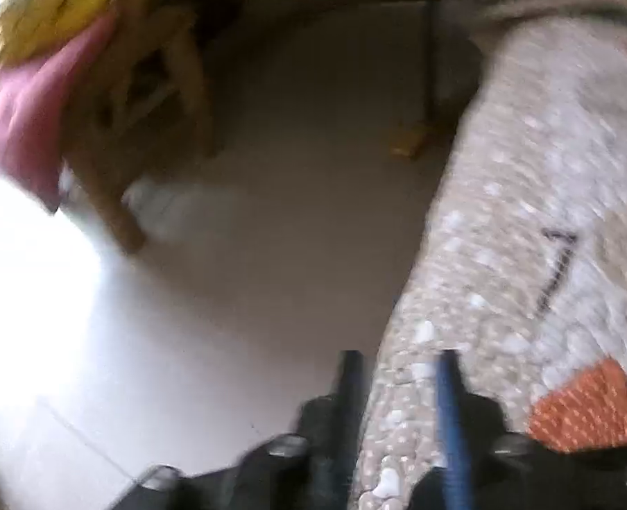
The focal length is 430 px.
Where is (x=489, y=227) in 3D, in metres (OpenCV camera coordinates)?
(0.112, -0.018, 0.256)

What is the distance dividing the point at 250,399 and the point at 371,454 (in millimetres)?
364

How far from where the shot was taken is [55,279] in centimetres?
71.2

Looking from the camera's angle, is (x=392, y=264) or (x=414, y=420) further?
(x=392, y=264)

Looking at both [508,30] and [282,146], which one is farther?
[282,146]

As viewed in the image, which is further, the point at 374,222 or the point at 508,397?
the point at 374,222

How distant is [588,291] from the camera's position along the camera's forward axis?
19.8cm

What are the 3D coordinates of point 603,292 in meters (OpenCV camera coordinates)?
(0.158, 0.021, 0.194)

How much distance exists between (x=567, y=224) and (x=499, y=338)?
8.6 centimetres

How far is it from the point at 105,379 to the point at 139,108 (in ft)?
1.384

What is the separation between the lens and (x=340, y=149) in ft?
2.542

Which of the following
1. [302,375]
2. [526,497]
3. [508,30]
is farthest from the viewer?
[302,375]

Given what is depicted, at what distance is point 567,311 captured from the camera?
19.7 cm

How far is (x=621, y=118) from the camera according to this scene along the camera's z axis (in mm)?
258

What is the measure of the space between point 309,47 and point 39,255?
2.631ft

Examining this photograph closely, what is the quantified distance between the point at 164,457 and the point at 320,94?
0.749 metres

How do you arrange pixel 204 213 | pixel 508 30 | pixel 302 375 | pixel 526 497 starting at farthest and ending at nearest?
pixel 204 213 > pixel 302 375 > pixel 508 30 > pixel 526 497

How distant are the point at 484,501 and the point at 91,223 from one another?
0.866m

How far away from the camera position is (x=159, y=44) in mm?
581

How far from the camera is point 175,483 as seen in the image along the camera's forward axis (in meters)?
0.073

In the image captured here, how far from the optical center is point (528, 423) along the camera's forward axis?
0.571ft

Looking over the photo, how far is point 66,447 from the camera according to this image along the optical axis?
534mm

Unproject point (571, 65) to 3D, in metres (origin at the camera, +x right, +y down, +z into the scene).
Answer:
(0.226, -0.175, 0.306)
